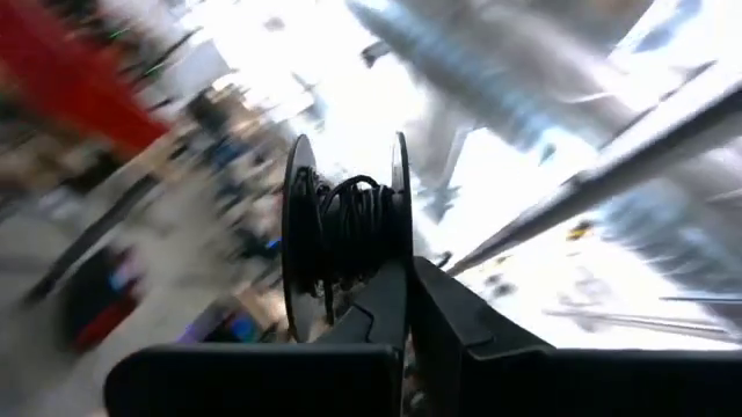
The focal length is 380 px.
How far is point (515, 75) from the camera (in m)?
2.324
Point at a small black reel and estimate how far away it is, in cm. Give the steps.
Position in the image: (346, 226)
Endpoints: (281, 239), (411, 236)
Apparent span = √((411 - 281)² + (239 - 236)²) = 130 px
Physical span ≈ 3.8 cm
Distance = focal length · physical span / apparent span = 380 · 3.8 / 130 = 11.1 cm
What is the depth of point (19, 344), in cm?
172.4
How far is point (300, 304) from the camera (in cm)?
11.4
